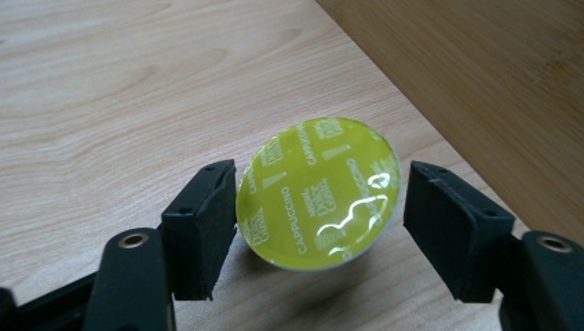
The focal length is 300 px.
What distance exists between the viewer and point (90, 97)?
0.513ft

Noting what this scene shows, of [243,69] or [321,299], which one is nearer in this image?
[321,299]

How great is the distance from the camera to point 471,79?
0.12 m

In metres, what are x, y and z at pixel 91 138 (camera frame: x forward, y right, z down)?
(0.143, -0.096, -0.013)

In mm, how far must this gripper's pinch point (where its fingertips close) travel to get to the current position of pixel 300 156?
30

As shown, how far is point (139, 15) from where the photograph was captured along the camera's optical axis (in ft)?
0.65

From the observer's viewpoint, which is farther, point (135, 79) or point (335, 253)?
point (135, 79)

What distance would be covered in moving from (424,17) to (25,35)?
228 mm

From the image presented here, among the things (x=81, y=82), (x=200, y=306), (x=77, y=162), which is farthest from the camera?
(x=81, y=82)

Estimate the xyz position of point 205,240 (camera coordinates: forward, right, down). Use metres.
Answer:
(0.070, -0.020, 0.017)

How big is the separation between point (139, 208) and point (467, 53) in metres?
0.15

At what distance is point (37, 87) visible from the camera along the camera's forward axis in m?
0.16

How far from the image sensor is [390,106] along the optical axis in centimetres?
16.1

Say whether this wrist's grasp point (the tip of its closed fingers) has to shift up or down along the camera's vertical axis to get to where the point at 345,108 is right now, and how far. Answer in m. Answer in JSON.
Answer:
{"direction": "up", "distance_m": 0.038}

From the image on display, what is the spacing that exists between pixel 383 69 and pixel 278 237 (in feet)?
0.44

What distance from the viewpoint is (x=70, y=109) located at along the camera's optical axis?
5.96 inches

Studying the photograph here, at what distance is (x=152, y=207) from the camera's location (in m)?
0.12

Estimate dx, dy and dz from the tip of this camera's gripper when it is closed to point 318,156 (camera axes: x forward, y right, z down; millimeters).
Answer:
(-29, -2, -10)

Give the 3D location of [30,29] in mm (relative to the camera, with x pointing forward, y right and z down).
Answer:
(184, -162, -84)

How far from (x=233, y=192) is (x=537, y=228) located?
123 mm

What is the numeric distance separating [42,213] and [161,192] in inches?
1.88

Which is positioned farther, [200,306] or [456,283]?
[200,306]

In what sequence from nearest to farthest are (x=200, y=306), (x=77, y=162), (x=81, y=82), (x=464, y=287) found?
(x=464, y=287) < (x=200, y=306) < (x=77, y=162) < (x=81, y=82)

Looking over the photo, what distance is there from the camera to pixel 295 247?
74 millimetres

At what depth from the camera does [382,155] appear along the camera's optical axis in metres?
0.08

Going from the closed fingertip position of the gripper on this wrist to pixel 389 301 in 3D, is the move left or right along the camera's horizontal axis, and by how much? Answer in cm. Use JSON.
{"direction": "right", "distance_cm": 2.6}

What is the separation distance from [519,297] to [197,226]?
6.7 cm
